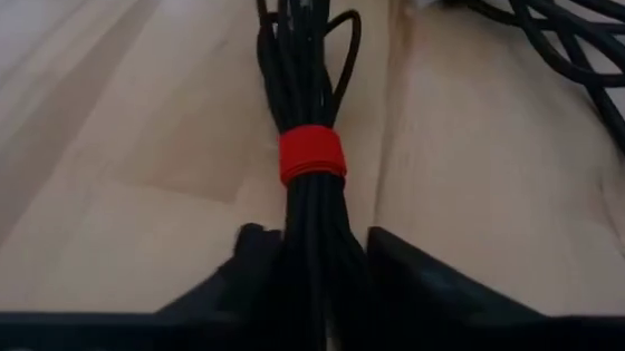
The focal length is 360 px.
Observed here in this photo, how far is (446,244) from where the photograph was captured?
10.9 centimetres

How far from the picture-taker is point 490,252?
0.11m

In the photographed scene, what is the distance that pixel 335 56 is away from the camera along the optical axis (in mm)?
144

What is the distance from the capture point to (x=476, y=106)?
14.1 cm

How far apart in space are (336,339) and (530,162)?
9.3 cm

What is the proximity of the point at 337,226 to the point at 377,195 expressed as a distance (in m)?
0.03

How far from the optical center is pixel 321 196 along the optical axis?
3.69 inches

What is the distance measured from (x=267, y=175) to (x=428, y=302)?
6.0 centimetres

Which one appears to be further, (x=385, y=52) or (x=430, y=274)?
(x=385, y=52)

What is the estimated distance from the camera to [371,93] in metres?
0.14

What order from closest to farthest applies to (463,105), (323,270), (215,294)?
(215,294) < (323,270) < (463,105)

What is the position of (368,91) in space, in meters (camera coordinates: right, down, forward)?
(0.021, -0.031, 0.138)

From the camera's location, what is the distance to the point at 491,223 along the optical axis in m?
0.11

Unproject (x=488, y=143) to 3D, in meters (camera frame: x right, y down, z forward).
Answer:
(0.063, -0.011, 0.131)

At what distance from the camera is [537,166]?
0.13 meters

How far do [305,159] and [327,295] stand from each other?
0.04 m

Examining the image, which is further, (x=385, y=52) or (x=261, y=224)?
(x=385, y=52)

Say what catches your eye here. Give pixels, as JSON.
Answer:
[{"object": "red tie", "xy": [313, 153]}]
